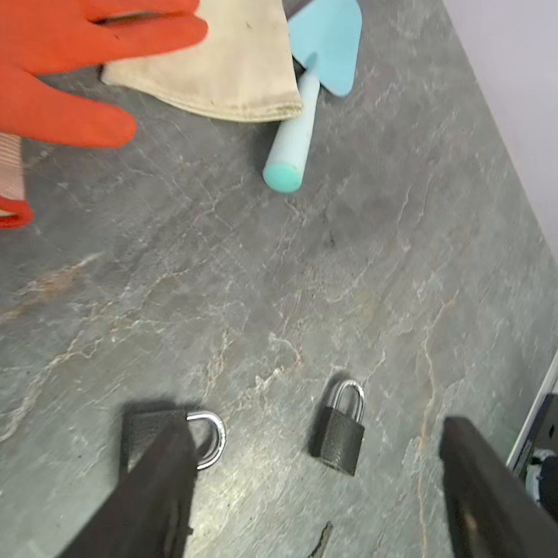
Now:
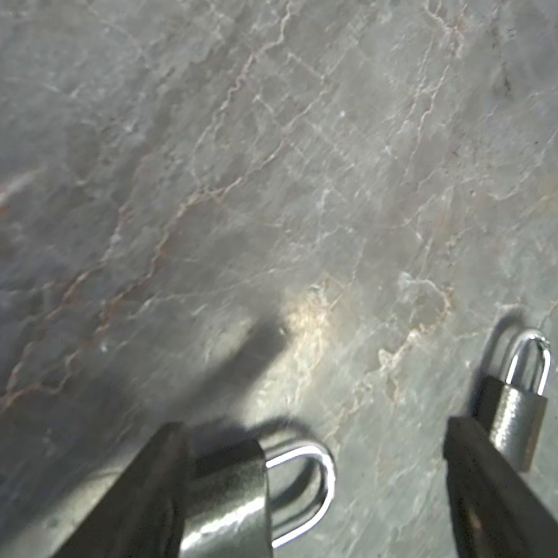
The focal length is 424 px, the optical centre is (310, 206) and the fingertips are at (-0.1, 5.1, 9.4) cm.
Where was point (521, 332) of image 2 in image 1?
[347, 380]
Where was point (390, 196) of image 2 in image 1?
[265, 290]
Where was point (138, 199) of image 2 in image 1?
[140, 271]
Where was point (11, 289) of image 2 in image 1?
[79, 303]
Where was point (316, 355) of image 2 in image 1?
[219, 370]
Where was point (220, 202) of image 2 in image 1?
[177, 278]
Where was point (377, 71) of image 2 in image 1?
[260, 228]
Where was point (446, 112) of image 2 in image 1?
[297, 251]
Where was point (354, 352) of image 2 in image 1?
[241, 373]
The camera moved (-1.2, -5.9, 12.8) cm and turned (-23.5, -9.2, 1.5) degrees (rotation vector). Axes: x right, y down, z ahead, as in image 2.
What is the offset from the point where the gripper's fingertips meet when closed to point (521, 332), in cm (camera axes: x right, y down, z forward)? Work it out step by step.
Match in image 1: (347, 380)
Lens distortion: small
Corrected for the turn = (347, 380) rotated by (23.5, 9.2, -1.5) degrees = (415, 197)
Disparity in y = 197 − 332 = -135 px
Pixels from centre = 197 − 206 = -9 px
Depth = (focal length × move down − pixels from centre × move ahead) / disparity = (424 × (-5.9) − (-9) × 12.8) / (-135) = (-2501.6 − (-115.2)) / (-135) = -2386.4 / (-135) = 17.7 cm
Right of the camera ≈ 8.7 cm
Down from the camera ≈ 4.9 cm
Offset = (right, down, depth) − fingertips = (8.7, 4.9, 17.7) − (-0.1, 5.1, 9.4) = (8.8, -0.2, 8.3) cm
Is that point where the fingertips would close? no
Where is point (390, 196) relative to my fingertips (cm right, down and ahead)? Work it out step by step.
Match in image 1: (265, 290)
Lens distortion: small, but non-square pixels can throw off triangulation
Estimated depth ≈ 14.1 cm
Right of the camera = (x − centre x) × depth / focal length = (390 − 310) × 14.1 / 424 = 2.7 cm
Down from the camera = (y − centre y) × depth / focal length = (196 − 206) × 14.1 / 424 = -0.3 cm
Offset = (right, down, depth) − fingertips = (2.7, -0.3, 14.1) − (-0.1, 5.1, 9.4) = (2.8, -5.4, 4.7) cm
Is that point where the fingertips would close? no
